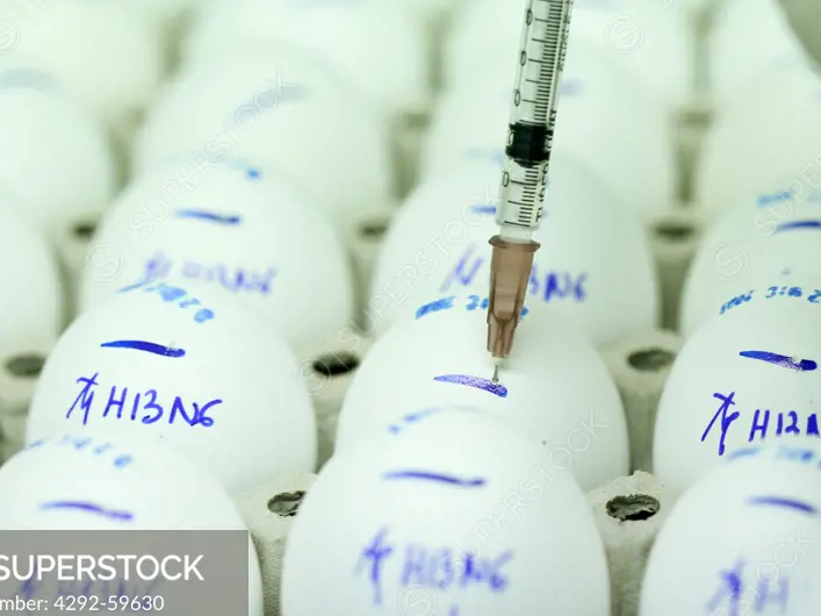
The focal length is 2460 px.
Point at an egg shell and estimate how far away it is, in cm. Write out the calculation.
Pixel: (181, 382)
Endpoints: (52, 350), (314, 416)
Size in the image = √((314 - 52)² + (416 - 350)²) = 270 px
Physical size ≈ 4.0 cm
Depth = focal length × physical size / size in the image = 2460 × 4.0 / 270 = 36.4 cm
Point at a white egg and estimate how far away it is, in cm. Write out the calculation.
Pixel: (563, 264)
Endpoints: (386, 240), (654, 264)
Size in the image = √((654 - 386)² + (264 - 240)²) = 269 px
Physical size ≈ 4.4 cm
Depth = focal length × physical size / size in the image = 2460 × 4.4 / 269 = 40.2 cm
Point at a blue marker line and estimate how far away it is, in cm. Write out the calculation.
Pixel: (434, 478)
Endpoints: (383, 473), (485, 482)
Size in the image = √((485 - 383)² + (482 - 473)²) = 102 px
Physical size ≈ 1.4 cm
Depth = focal length × physical size / size in the image = 2460 × 1.4 / 102 = 33.8 cm
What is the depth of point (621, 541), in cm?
34.9
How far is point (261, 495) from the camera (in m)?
0.363
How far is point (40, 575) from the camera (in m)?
0.329
